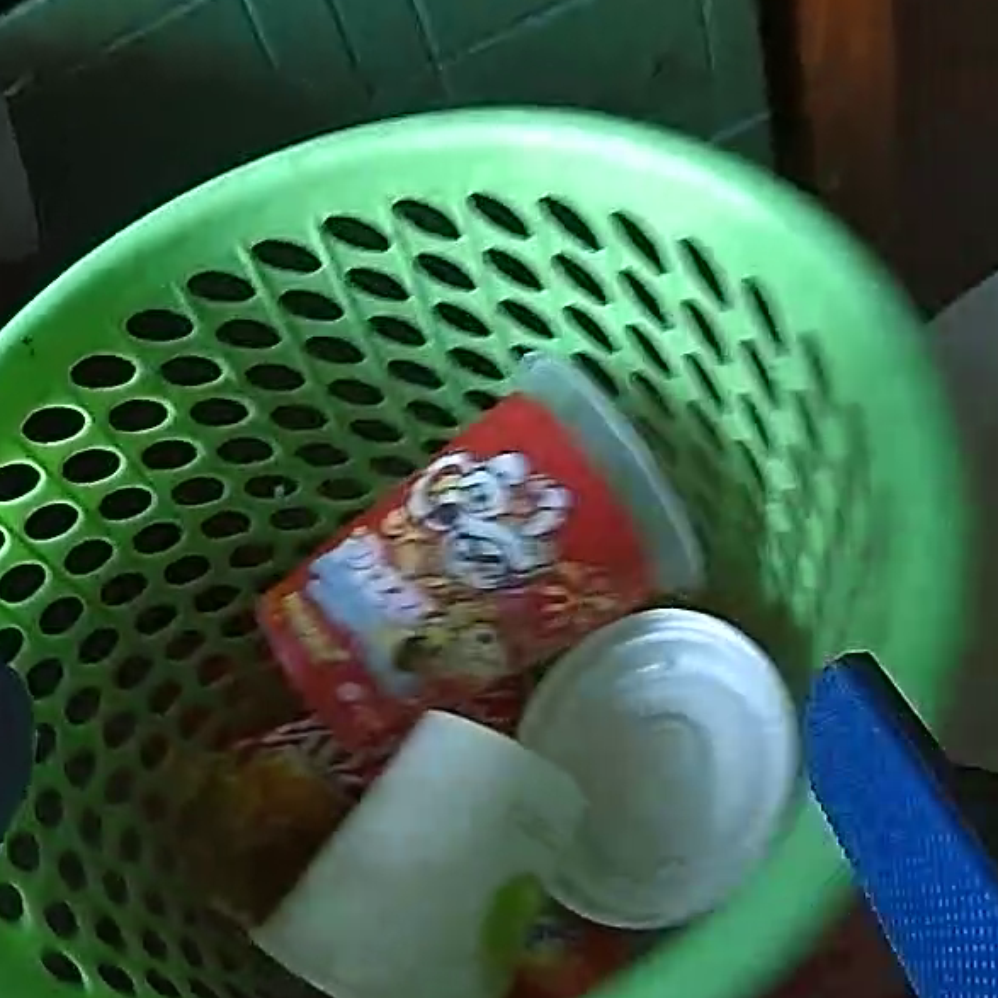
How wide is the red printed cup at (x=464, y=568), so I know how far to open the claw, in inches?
2.6
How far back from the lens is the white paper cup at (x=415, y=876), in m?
0.251
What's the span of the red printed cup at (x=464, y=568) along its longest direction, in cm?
12.7
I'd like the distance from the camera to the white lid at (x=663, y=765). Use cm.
27.8
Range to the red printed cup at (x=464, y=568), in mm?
288
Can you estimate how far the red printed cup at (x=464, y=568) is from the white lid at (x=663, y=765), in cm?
8.1
